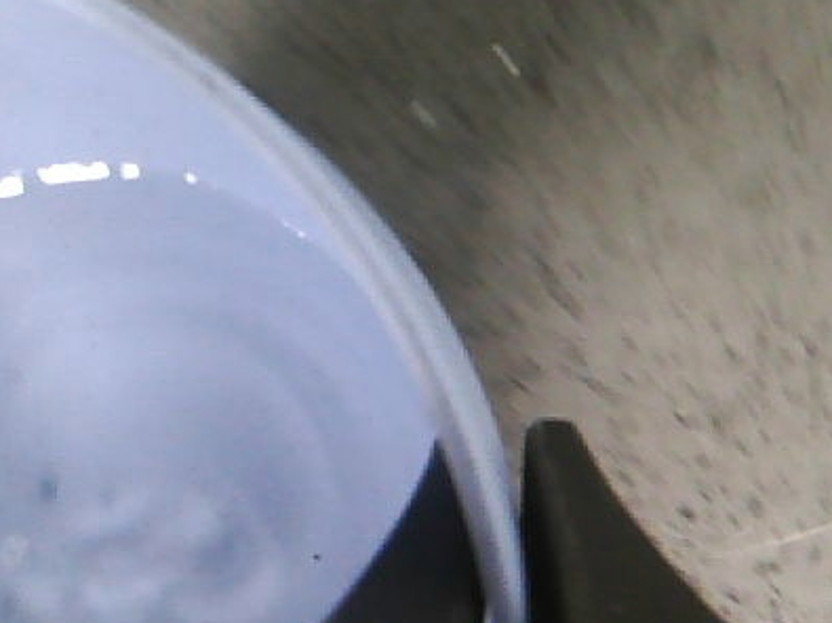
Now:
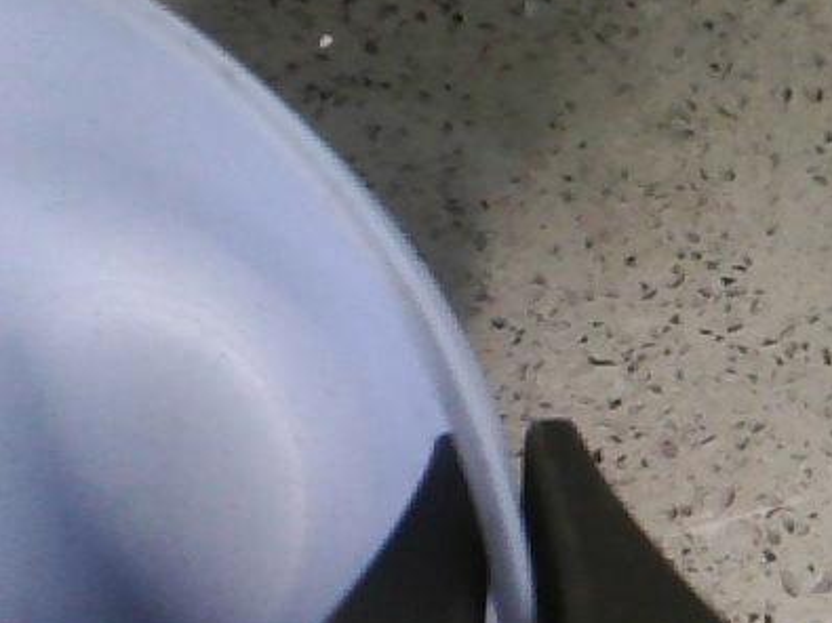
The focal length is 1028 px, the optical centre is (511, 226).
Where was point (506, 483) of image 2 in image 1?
on the gripper
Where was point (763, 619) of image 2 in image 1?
out of view
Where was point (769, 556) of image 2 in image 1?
out of view
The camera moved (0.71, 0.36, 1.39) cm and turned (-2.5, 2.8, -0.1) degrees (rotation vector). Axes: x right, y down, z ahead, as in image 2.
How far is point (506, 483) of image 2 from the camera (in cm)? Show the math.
Same point in image 1: it moves with the camera, so can't triangulate
Estimated depth ≈ 10.2 cm
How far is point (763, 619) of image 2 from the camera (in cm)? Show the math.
Same point in image 1: out of view, so can't triangulate
Estimated depth ≈ 17.4 cm
